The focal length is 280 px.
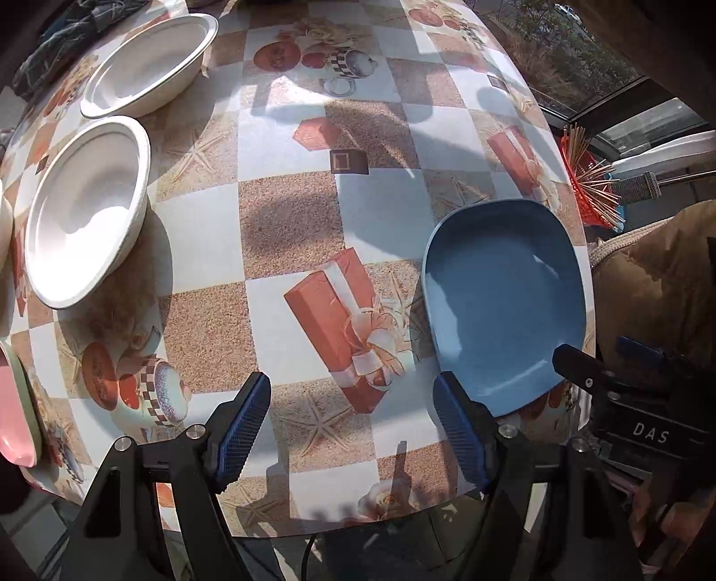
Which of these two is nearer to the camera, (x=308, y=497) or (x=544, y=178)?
(x=308, y=497)

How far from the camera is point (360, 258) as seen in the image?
144 millimetres

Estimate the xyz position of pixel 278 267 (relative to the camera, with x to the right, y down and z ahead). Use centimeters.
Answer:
(-3.8, -1.9, 13.8)

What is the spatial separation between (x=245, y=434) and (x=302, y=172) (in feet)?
0.43

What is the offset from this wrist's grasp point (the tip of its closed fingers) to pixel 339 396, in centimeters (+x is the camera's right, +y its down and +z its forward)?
(-0.6, 1.5, 1.1)

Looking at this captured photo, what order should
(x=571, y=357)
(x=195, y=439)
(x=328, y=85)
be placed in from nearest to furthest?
(x=195, y=439)
(x=571, y=357)
(x=328, y=85)

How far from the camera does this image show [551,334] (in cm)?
16.2

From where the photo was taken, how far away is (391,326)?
14.5cm

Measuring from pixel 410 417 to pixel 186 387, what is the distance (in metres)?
0.13

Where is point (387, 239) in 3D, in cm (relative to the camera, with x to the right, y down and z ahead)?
(1.9, -3.5, 14.6)

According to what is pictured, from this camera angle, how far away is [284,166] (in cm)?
13.9

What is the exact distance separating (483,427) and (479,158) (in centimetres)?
16.6

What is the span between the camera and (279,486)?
0.14 meters

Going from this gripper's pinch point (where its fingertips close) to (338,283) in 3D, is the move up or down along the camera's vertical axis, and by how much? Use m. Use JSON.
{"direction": "up", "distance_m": 0.046}

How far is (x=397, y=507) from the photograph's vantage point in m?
0.14

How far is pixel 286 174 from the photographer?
5.46 inches

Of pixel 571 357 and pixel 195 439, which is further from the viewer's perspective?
pixel 571 357

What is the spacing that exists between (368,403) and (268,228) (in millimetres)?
109

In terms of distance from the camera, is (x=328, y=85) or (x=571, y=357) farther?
(x=328, y=85)

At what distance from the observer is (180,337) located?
13.1cm

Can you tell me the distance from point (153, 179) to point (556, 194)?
29.1cm

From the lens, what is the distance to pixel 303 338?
14.0 centimetres

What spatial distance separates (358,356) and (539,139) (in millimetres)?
228

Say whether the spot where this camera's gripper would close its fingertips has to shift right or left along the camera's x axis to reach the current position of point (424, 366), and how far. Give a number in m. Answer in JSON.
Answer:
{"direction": "right", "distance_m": 0.041}

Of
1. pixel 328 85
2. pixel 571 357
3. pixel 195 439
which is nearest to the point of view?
pixel 195 439

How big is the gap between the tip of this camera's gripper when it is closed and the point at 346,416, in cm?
2.9

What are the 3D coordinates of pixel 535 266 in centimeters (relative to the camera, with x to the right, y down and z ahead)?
(13.0, -2.7, 16.2)
